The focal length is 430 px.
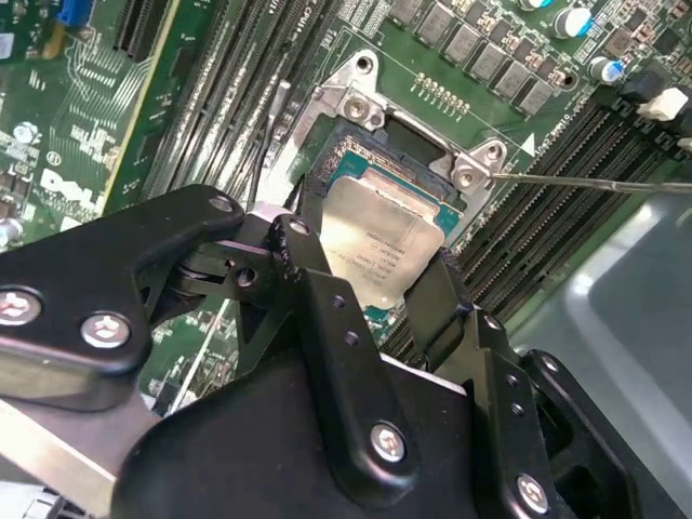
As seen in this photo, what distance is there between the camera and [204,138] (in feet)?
0.506

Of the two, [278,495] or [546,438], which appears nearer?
[278,495]

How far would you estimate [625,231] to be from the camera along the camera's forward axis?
0.560 ft

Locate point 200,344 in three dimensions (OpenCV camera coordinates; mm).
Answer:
(-69, 42, 204)

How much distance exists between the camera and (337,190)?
0.456 feet

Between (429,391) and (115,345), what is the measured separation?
6.0cm

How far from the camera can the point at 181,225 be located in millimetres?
93

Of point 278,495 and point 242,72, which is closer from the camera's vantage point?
point 278,495

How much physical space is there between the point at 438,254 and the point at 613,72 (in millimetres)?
80

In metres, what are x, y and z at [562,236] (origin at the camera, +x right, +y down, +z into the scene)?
(0.088, -0.008, 0.172)

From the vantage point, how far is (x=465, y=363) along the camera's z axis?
0.109 meters

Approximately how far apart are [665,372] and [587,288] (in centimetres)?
4.9

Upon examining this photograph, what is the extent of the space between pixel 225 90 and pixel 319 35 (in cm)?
3.7

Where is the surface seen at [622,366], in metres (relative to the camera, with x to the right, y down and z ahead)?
(0.096, 0.038, 0.147)

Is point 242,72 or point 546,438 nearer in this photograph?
point 546,438

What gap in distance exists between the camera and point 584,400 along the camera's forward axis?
4.21 inches

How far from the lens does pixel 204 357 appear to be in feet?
0.681

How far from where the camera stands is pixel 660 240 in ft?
0.521

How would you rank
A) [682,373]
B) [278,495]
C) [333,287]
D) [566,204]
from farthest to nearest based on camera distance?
1. [566,204]
2. [682,373]
3. [333,287]
4. [278,495]

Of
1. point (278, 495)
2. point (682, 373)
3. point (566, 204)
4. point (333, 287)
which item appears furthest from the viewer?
point (566, 204)

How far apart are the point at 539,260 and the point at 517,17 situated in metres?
0.092

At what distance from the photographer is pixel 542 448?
81mm

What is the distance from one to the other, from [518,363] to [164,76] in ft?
0.423
